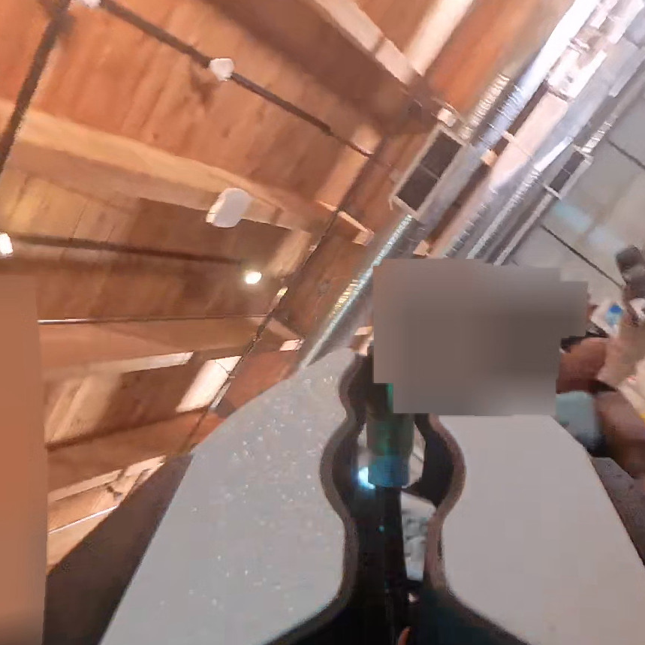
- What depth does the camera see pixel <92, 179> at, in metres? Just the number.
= 3.004
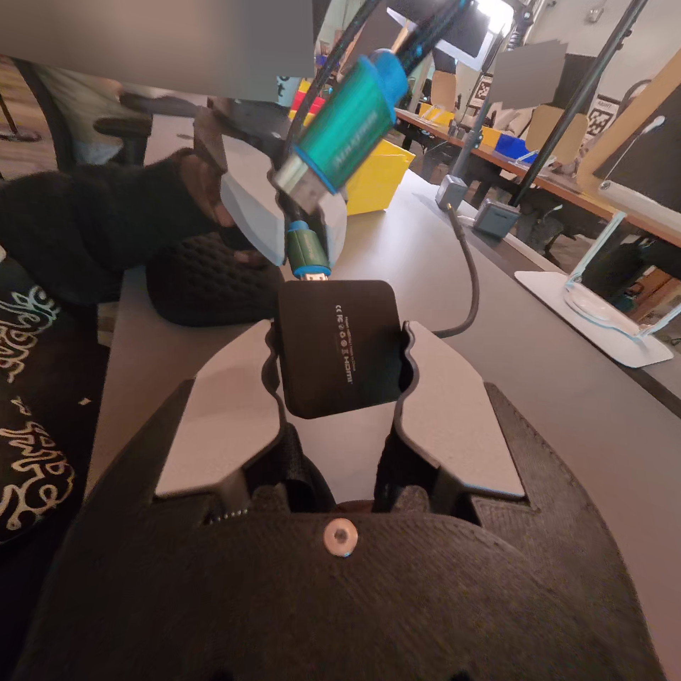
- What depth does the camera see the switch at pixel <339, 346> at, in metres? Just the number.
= 0.125
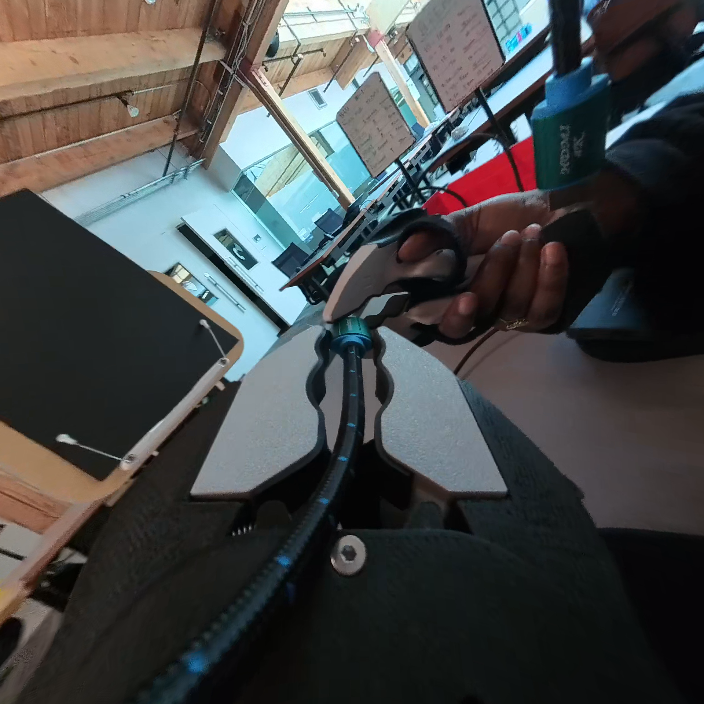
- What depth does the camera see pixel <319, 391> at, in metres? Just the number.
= 0.104
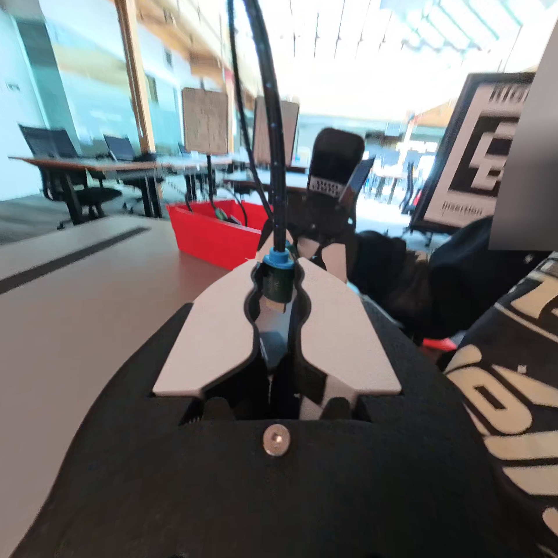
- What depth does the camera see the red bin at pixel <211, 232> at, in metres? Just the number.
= 0.461
